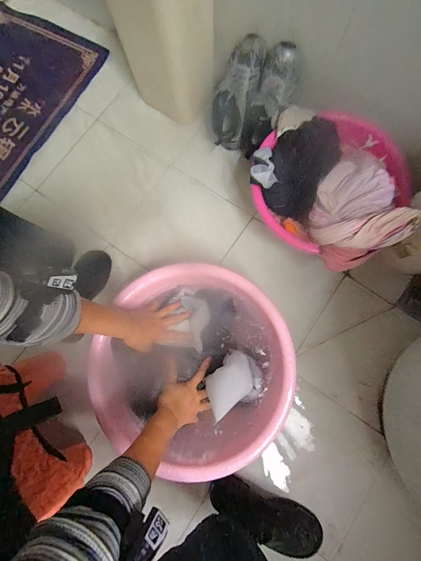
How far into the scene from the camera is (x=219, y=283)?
0.579 m

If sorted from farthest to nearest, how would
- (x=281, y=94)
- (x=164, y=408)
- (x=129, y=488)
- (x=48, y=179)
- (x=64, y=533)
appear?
(x=48, y=179), (x=281, y=94), (x=164, y=408), (x=129, y=488), (x=64, y=533)

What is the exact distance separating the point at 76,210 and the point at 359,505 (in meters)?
1.054

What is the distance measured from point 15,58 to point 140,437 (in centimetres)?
121.6

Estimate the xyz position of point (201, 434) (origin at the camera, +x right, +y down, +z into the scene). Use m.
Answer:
(-0.019, 0.319, 0.520)

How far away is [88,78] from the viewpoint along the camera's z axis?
0.836m

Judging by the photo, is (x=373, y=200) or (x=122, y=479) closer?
(x=122, y=479)

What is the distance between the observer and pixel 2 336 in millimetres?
316

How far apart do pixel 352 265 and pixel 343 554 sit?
63.1cm

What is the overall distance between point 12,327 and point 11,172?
28.05 inches

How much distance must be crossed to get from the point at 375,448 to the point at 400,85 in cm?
84.8

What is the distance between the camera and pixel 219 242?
729 millimetres

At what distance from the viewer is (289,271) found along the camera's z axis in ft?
2.327

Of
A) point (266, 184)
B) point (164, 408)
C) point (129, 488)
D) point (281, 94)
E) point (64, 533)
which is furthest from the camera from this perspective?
point (281, 94)

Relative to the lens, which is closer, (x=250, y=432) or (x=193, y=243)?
(x=250, y=432)

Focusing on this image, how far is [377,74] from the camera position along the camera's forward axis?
57.1 centimetres

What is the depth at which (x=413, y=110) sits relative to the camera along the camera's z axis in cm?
58.0

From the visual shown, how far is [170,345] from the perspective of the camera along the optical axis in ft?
1.885

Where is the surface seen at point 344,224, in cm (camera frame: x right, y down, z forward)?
(25.4, -10.7, 47.6)

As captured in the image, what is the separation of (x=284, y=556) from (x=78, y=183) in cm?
110.4

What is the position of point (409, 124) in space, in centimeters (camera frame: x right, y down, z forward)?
(47.2, -37.0, 59.5)

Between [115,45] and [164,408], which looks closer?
[164,408]

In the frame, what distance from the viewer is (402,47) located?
0.527 metres
